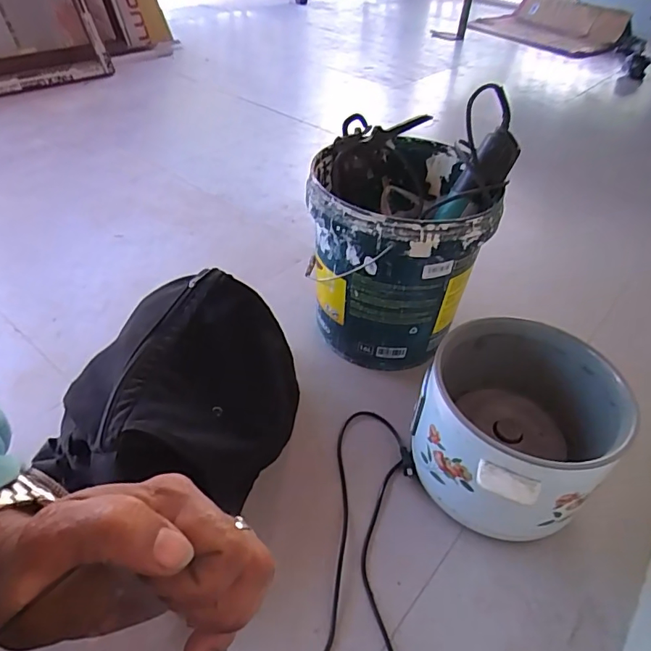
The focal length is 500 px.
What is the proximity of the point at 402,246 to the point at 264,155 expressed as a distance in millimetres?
921

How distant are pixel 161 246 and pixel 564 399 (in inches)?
34.74

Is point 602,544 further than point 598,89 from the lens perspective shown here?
No

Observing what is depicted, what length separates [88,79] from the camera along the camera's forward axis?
1.921 m

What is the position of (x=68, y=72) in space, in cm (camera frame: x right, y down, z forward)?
(-97.0, -95.3, 186.9)

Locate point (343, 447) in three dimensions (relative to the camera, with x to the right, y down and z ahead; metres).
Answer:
(0.028, 0.187, 0.757)

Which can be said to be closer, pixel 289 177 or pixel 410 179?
pixel 410 179

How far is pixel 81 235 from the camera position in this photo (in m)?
1.197

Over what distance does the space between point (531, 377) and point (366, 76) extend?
175.6 centimetres

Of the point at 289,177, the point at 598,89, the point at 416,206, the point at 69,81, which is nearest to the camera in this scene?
the point at 416,206

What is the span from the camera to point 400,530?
66.7 centimetres

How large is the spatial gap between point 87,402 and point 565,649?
64.6 cm

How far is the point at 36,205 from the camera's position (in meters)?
1.312

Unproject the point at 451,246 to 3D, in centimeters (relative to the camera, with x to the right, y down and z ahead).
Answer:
(17.5, -11.0, 68.7)

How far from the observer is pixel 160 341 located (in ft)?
2.124

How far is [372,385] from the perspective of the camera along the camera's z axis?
2.805 ft

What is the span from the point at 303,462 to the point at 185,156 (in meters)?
1.067

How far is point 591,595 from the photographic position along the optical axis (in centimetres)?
61.6

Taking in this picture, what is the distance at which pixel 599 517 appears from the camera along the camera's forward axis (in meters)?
0.708

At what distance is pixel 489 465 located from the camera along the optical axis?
561 millimetres

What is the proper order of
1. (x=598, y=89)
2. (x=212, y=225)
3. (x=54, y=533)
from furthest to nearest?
(x=598, y=89) → (x=212, y=225) → (x=54, y=533)

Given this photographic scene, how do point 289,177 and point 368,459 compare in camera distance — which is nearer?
point 368,459

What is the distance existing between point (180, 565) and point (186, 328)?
20.08 inches
